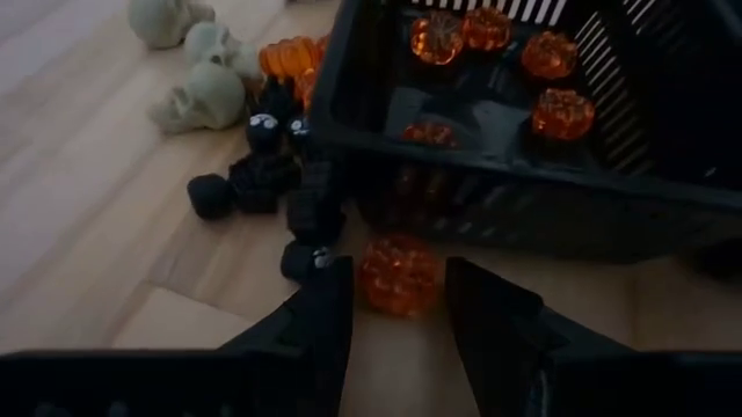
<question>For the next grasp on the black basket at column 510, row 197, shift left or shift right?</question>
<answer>right</answer>
